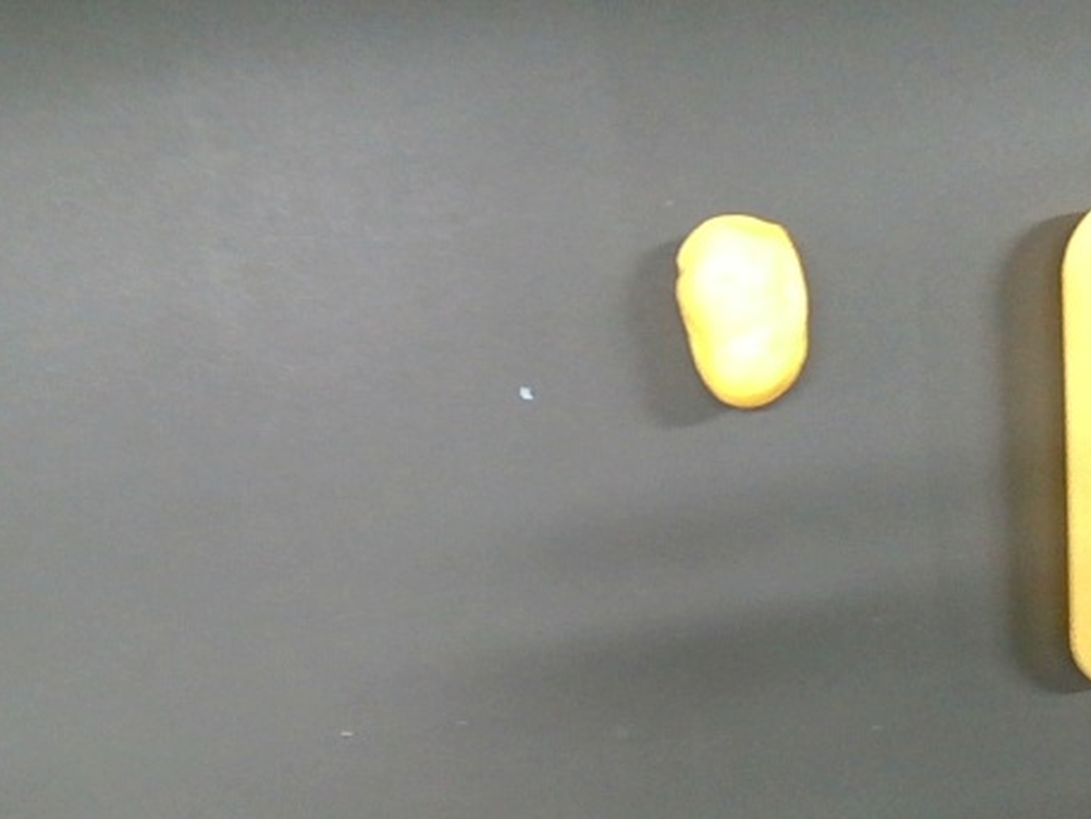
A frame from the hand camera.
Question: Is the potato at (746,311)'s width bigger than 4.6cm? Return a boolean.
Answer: true

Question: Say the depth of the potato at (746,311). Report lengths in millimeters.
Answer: 439mm

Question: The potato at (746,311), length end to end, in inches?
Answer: 3.7in

